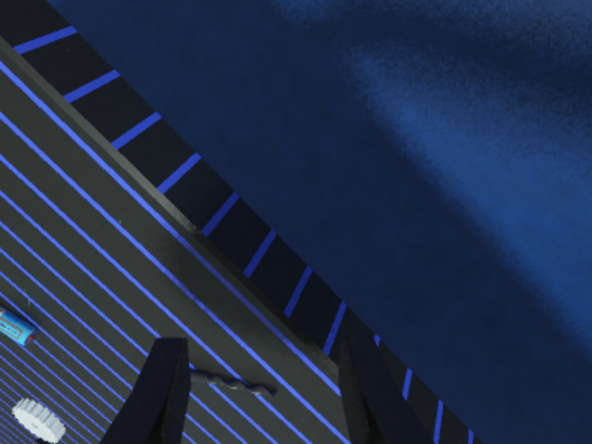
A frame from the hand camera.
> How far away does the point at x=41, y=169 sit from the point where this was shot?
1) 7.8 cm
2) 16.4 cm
2
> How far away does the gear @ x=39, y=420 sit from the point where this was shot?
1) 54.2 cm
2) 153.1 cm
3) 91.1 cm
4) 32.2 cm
4
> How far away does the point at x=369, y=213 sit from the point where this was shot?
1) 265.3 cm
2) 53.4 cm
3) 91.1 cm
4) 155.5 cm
3
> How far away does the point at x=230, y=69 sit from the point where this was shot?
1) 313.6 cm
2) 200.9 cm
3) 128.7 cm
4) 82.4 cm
4
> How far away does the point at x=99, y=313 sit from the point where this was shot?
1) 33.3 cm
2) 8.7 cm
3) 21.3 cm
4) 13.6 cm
3
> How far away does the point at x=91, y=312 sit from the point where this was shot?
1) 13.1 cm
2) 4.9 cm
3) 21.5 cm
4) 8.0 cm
3
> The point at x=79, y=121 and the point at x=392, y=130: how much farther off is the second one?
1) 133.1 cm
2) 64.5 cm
2
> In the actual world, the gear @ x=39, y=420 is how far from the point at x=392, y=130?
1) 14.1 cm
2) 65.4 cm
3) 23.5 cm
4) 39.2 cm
2
